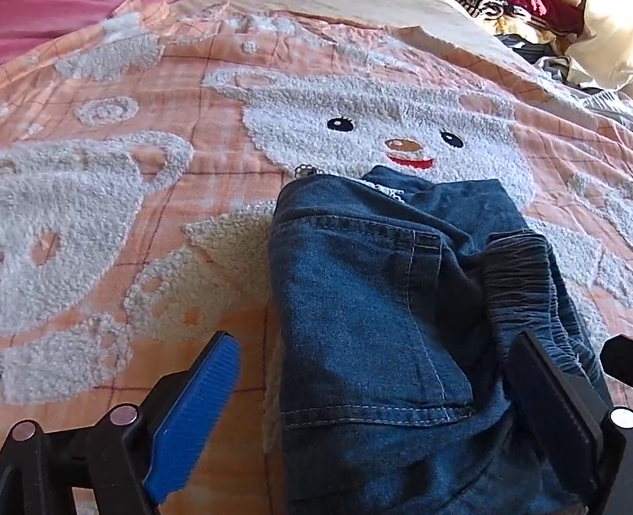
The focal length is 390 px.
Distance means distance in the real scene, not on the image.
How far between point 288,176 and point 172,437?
0.734ft

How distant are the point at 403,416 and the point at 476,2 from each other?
1.708 metres

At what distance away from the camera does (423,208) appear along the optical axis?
0.241m

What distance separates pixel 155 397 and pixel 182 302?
0.394ft

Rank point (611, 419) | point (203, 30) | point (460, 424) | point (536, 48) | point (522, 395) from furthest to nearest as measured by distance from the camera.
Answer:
point (536, 48), point (203, 30), point (460, 424), point (522, 395), point (611, 419)

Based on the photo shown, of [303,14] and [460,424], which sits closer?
[460,424]

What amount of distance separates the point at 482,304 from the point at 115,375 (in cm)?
17.8

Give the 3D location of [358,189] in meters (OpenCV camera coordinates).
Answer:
(0.022, -0.036, 0.207)

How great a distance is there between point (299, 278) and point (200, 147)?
0.176 meters

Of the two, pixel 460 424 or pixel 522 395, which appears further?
pixel 460 424

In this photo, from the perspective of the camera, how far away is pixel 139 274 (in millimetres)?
208

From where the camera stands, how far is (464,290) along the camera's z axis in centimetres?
16.6

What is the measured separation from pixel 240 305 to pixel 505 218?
0.597ft

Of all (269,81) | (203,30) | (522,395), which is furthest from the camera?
(203,30)

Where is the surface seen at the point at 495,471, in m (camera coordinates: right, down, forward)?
(0.061, 0.078, 0.113)

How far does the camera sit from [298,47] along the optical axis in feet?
1.442

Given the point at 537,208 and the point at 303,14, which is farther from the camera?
the point at 303,14

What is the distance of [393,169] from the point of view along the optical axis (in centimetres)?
30.1

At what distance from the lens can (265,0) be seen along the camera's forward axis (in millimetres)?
700

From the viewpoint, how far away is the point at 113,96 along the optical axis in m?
0.349

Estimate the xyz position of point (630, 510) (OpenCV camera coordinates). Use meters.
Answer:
(0.049, 0.044, 0.038)

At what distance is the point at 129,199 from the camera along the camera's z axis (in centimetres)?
24.2

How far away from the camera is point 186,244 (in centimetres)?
22.6
